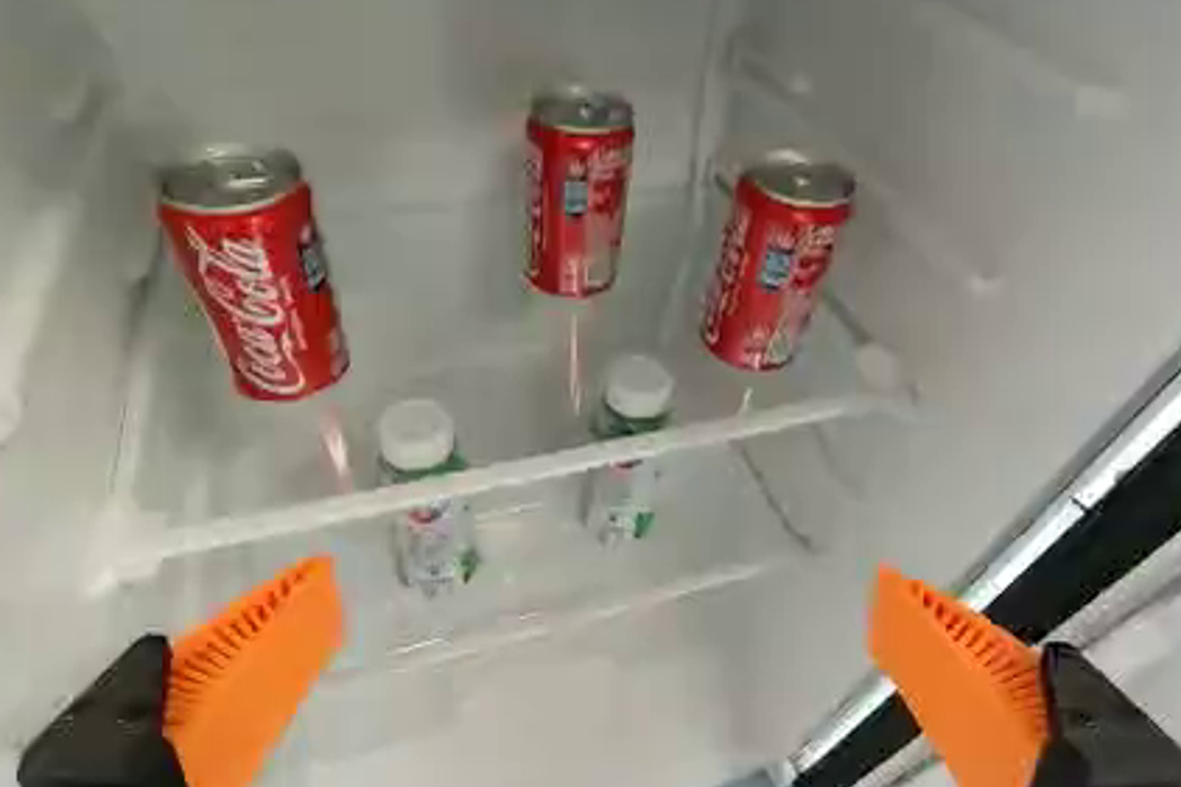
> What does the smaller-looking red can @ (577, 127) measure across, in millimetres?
roughly 52 millimetres
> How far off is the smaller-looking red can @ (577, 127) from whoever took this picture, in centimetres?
roughly 33.2 centimetres
